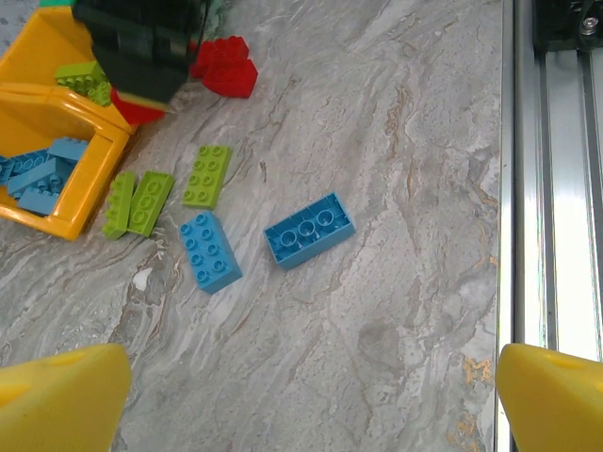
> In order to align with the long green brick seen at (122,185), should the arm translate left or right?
Left
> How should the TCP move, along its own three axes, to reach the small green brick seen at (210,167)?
3.7 in left, 1.1 in down, 10.5 in forward
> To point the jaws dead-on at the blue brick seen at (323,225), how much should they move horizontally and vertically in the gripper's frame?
0.4 in right, 1.9 in down
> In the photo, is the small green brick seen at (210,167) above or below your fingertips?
Above
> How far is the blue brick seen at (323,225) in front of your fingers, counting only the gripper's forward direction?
7.2 in
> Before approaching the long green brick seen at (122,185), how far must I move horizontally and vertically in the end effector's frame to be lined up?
7.2 in left, 1.9 in down
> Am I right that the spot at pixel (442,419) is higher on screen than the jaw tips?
No
